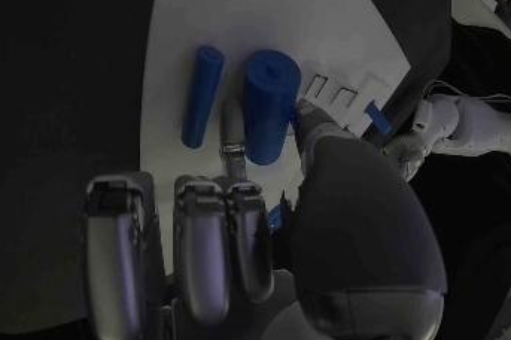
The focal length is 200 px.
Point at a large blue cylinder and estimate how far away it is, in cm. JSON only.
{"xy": [271, 81], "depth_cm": 10.9}
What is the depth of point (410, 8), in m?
0.182
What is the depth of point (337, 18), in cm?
13.8
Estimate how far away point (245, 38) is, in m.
0.109
